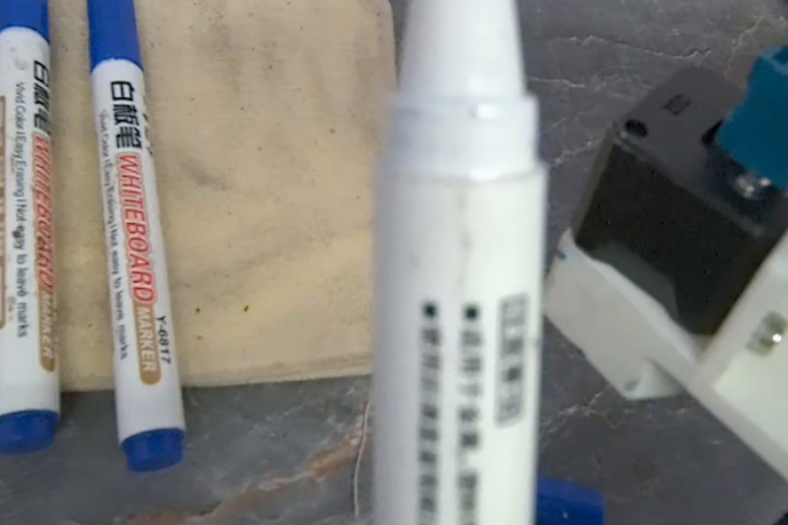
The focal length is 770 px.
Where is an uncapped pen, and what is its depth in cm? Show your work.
Position in the image: (458, 307)
Edge pixels: (374, 366), (540, 368)
Apparent span = √((540 - 374)² + (368 - 366)²) = 166 px
Actual span ≈ 1.3 cm
Distance = focal length · actual span / apparent span = 770 · 1.3 / 166 = 6.0 cm
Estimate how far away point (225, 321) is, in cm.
20.0
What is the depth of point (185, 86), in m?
0.23
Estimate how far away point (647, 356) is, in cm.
13.0
